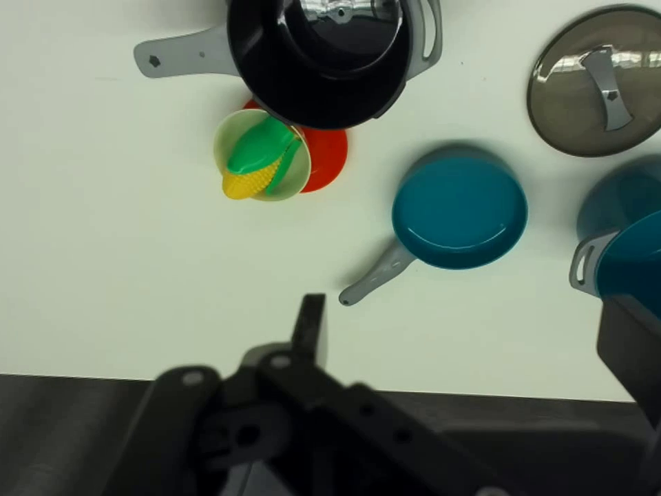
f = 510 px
- checking depth order, the spot at pixel column 297, row 302 or the spot at pixel column 609, row 242 nearer the camera?
= spot at pixel column 609, row 242
- Which one is closer to the lens, the spot at pixel column 386, row 169 or the spot at pixel column 226, row 65, in this image?
= spot at pixel column 226, row 65
- How far does the spot at pixel column 589, row 319 lie from the point of view of this shot in inches?
= 19.8
- Can you measure the spot at pixel column 348, row 73 to the spot at pixel column 7, row 438 in inches?
= 36.6
